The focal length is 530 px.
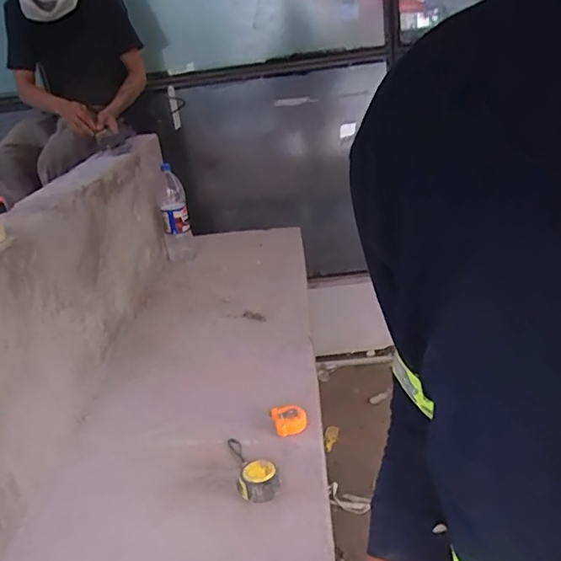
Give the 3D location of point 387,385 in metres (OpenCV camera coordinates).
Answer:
(0.482, 0.470, 2.363)

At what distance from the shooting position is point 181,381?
3.848 feet

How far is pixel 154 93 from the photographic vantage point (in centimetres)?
209.1

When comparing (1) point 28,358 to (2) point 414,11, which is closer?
(1) point 28,358

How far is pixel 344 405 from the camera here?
223.8 centimetres

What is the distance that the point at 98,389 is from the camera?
117.8 cm

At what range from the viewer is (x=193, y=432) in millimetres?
1010

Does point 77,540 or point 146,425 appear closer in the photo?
point 77,540

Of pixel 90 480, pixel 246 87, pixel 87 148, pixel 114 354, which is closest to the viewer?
pixel 90 480

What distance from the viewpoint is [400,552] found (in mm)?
375

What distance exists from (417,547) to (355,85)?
2.079m

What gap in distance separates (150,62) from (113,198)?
917 mm

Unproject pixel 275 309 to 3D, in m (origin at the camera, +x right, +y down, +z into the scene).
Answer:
(-0.013, 0.080, 1.457)

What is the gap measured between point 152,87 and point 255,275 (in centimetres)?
91.7

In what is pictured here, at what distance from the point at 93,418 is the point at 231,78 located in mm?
1674

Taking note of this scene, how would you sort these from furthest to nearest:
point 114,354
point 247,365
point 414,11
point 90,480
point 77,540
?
point 414,11
point 114,354
point 247,365
point 90,480
point 77,540

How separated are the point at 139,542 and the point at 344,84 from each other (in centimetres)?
189.4

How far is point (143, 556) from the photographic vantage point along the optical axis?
750mm

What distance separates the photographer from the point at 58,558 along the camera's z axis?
75.0 cm

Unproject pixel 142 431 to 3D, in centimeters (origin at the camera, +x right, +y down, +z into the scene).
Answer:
(-26.8, 29.4, 102.4)

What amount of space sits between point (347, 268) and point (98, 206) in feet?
4.899

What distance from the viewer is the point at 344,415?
85.65 inches

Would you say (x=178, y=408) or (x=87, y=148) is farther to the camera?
(x=87, y=148)
